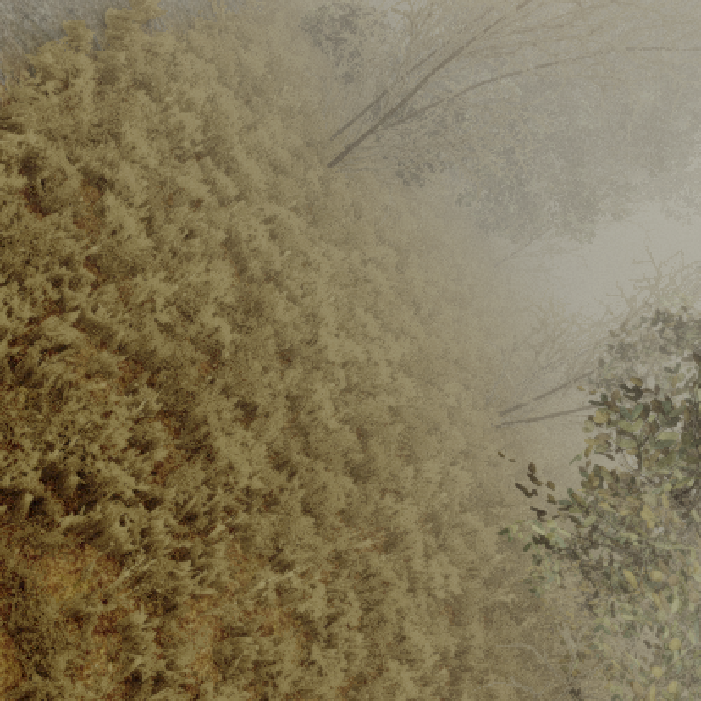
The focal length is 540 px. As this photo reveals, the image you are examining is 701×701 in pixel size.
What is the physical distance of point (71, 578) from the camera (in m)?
3.82

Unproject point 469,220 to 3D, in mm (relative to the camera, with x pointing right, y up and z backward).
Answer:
(5270, 5747, -24731)

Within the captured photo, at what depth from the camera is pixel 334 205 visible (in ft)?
36.7

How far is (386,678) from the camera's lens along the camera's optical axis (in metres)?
5.40

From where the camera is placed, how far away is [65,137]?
5.86 meters

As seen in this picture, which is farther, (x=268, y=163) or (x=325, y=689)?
(x=268, y=163)

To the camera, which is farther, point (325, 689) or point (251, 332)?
point (251, 332)

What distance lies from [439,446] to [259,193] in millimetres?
5244

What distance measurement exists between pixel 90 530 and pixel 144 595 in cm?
83

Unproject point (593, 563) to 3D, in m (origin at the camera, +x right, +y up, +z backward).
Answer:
(3.72, -3.28, -8.41)

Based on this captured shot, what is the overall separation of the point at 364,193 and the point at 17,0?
922 centimetres

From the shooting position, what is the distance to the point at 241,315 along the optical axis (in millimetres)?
6503

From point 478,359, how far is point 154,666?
39.4ft

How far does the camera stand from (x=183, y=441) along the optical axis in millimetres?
5139

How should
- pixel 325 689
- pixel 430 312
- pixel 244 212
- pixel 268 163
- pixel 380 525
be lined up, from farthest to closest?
pixel 430 312 > pixel 268 163 > pixel 244 212 > pixel 380 525 > pixel 325 689

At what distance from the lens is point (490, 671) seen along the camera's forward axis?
681 cm

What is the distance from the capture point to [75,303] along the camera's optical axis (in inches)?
190

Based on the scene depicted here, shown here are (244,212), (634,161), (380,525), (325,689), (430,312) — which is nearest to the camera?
(325,689)

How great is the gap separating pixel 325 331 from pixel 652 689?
5576mm

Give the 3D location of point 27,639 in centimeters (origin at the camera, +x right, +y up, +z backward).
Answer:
(-205, -183, -327)

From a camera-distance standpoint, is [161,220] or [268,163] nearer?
[161,220]

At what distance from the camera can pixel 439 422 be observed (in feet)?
34.9
